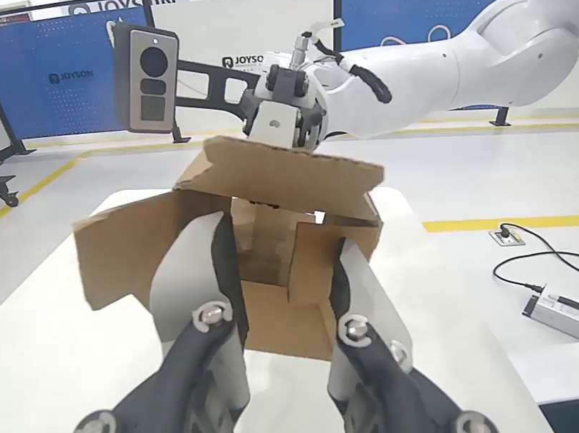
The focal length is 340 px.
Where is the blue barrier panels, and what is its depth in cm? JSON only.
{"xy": [32, 80], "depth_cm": 280.3}
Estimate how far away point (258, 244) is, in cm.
15.0
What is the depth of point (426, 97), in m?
0.369
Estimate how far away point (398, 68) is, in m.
0.348
